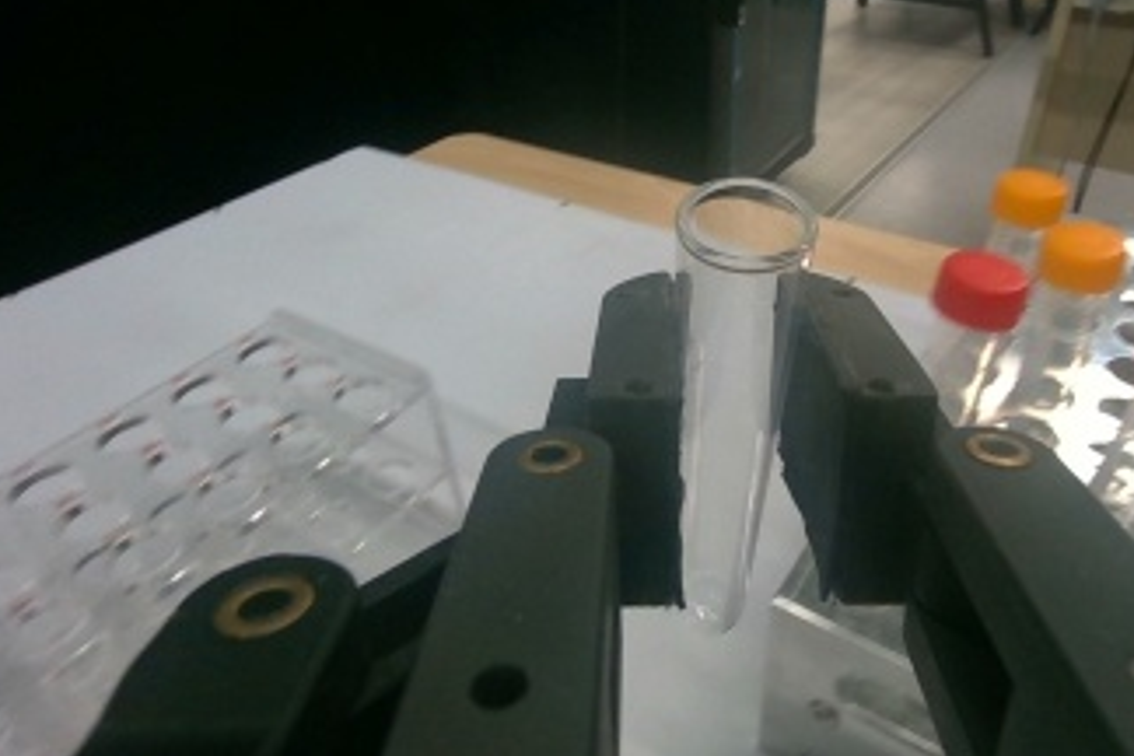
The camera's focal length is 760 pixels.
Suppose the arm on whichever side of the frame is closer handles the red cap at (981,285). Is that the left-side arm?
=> no
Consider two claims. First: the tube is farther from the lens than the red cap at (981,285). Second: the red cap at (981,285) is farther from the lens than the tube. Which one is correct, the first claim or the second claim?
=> the second claim
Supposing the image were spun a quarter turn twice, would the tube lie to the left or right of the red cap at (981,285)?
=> right
